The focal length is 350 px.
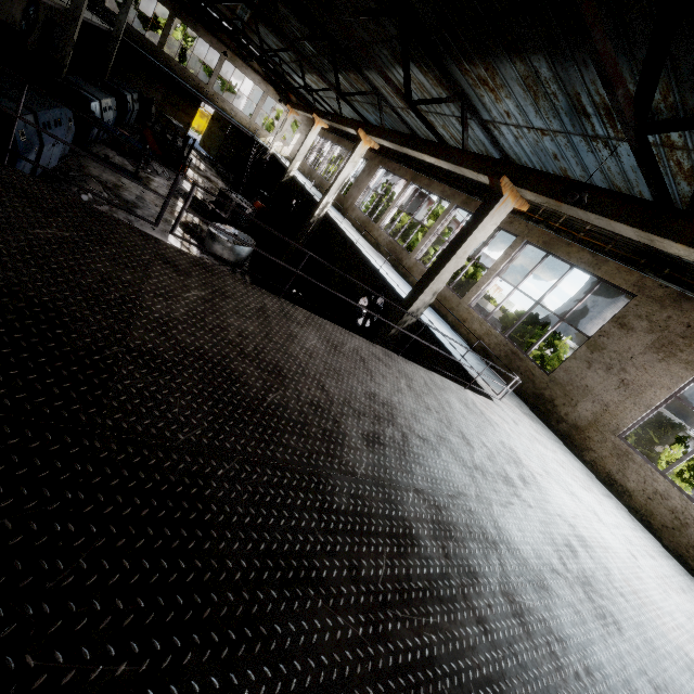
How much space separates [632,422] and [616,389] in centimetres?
76

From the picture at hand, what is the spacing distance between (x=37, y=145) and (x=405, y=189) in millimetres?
14084

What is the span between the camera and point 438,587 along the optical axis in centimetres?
211

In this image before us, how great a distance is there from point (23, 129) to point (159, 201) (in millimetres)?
6533

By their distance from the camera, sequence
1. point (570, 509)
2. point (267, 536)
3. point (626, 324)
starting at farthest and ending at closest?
point (626, 324), point (570, 509), point (267, 536)

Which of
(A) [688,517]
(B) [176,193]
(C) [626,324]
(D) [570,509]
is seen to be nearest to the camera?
(D) [570,509]

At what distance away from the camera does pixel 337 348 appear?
4.09 metres

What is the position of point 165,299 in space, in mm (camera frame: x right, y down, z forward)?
(-1406, -365, 2686)

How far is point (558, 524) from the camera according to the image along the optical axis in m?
4.09

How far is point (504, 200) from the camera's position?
817 cm

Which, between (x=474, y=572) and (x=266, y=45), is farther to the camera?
(x=266, y=45)

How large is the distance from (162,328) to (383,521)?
1.98 m

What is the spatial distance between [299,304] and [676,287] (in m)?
11.3

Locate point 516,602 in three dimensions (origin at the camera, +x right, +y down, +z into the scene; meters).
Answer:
(1.20, 1.81, 2.46)

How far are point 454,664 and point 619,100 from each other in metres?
5.97

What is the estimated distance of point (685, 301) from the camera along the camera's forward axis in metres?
7.32

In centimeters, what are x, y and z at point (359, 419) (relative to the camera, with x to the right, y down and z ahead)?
(11, 65, 311)

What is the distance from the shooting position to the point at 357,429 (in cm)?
294

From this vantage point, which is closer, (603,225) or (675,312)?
(603,225)

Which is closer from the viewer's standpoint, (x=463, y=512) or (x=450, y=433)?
(x=463, y=512)

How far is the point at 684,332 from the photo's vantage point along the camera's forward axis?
23.5 ft

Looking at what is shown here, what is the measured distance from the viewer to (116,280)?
2.50 m

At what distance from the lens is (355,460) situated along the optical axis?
259cm
